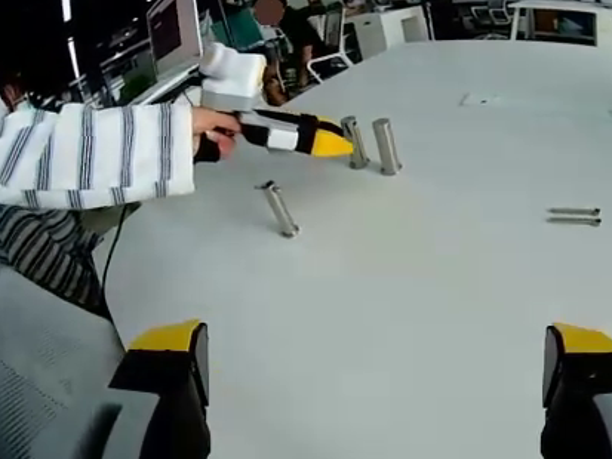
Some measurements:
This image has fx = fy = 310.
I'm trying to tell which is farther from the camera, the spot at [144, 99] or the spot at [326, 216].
the spot at [144, 99]
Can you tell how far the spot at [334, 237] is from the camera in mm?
around 307 millimetres
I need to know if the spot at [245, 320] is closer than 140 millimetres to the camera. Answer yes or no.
no
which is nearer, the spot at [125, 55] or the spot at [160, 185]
the spot at [160, 185]
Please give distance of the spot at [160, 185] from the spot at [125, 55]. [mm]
around 5352 millimetres
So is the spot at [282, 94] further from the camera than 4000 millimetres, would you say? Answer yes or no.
no
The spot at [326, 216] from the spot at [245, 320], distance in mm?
around 140 millimetres
